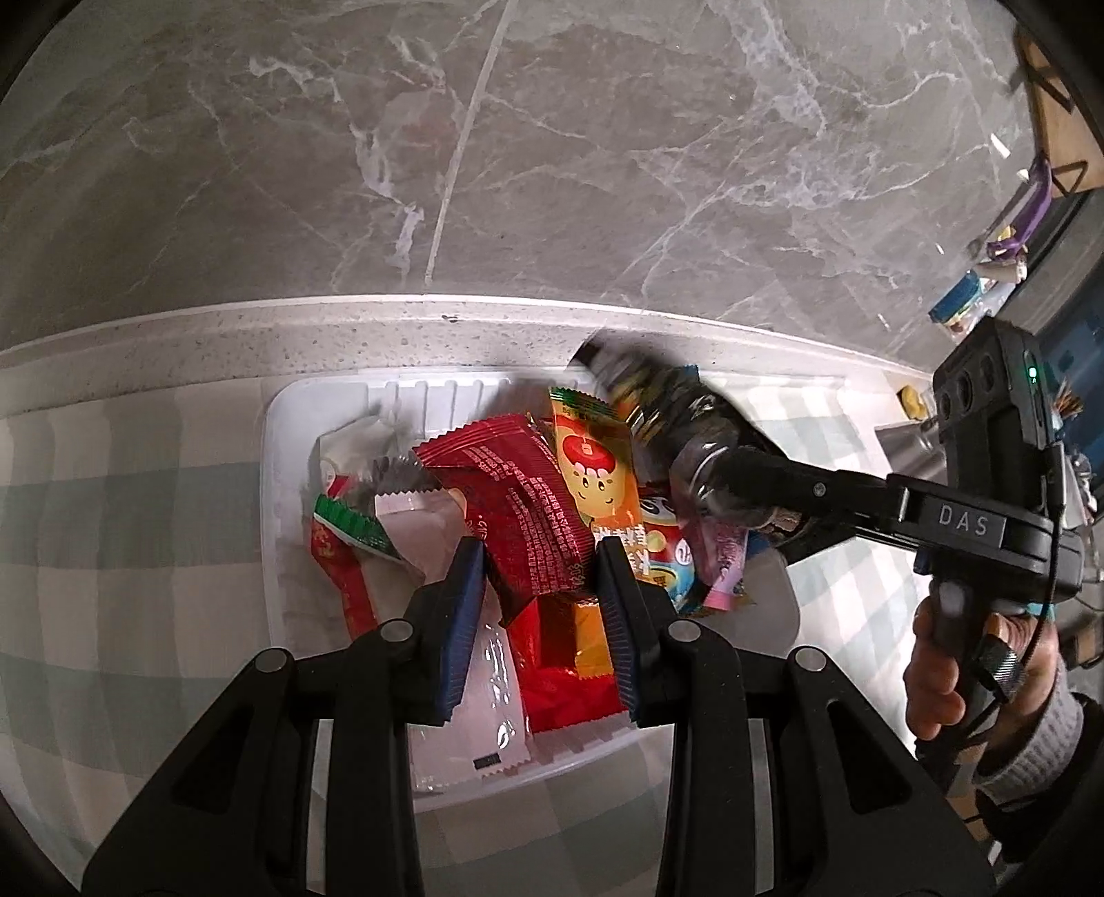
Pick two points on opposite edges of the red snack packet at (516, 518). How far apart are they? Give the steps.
Physical span ≈ 5.4 cm
Opposite edges: (469, 424), (554, 592)
Apparent span = sqrt((554 - 469)^2 + (592 - 424)^2) = 188 px
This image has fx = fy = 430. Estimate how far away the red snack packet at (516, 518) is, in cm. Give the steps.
Depth = focal length * physical span / apparent span = 430 * 5.4 / 188 = 12.4 cm
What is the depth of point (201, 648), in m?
0.13
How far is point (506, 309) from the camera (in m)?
0.22
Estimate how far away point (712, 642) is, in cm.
7.2
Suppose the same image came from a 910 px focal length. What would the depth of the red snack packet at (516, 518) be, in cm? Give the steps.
Depth = focal length * physical span / apparent span = 910 * 5.4 / 188 = 26.1 cm
